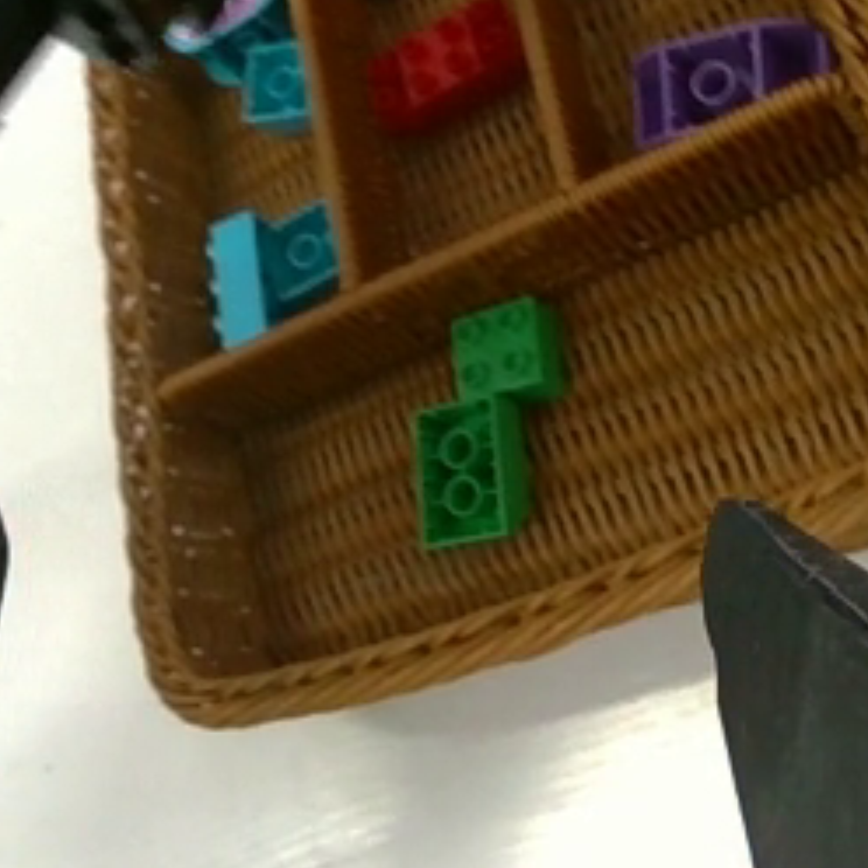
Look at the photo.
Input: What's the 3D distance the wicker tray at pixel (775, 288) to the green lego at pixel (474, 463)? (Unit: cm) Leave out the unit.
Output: 11.3
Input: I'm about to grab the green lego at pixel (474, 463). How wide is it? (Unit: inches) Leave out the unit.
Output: 1.5
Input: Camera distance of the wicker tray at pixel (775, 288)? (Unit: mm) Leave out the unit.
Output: 441
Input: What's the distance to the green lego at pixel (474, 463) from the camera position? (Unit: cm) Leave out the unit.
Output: 45.7
